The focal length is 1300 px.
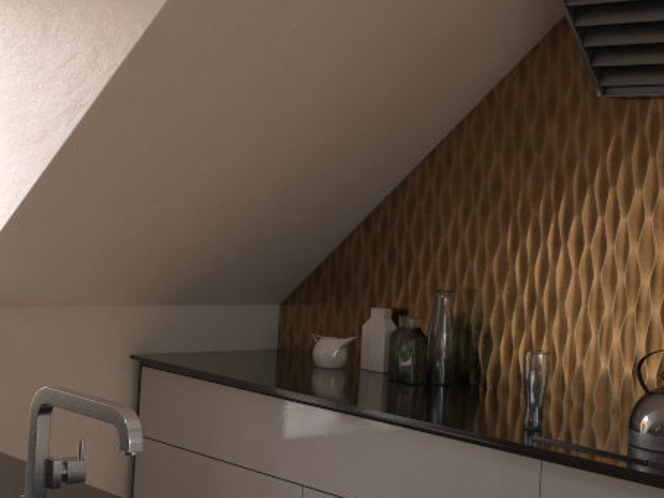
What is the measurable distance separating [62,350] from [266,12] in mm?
1354

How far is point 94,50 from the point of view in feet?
10.1

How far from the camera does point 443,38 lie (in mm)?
3483

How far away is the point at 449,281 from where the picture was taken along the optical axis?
155 inches

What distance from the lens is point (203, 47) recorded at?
121 inches

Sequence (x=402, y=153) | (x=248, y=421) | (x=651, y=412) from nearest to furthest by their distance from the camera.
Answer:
1. (x=651, y=412)
2. (x=248, y=421)
3. (x=402, y=153)

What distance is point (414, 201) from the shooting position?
4.03 m

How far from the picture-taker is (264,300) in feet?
14.4

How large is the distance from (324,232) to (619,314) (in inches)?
40.8

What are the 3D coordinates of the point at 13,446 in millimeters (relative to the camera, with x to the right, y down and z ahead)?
(-929, 575, 3781)

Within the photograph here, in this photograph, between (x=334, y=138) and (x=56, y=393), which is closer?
(x=56, y=393)

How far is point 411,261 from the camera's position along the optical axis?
13.2 feet

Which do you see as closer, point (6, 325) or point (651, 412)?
point (651, 412)

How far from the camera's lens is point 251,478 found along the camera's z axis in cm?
364

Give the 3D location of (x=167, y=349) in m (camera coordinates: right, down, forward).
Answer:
(-0.52, 0.32, 4.15)

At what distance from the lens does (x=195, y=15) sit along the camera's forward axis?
2964mm

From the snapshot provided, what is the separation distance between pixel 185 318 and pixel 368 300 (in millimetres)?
591

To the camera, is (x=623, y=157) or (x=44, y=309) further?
(x=44, y=309)

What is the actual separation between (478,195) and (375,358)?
599 mm

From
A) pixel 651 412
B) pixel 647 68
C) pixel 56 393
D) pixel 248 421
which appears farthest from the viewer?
pixel 248 421

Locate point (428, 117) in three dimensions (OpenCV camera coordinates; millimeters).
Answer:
(282, -385, 3808)

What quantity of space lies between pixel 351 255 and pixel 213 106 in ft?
3.49

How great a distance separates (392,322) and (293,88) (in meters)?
0.96
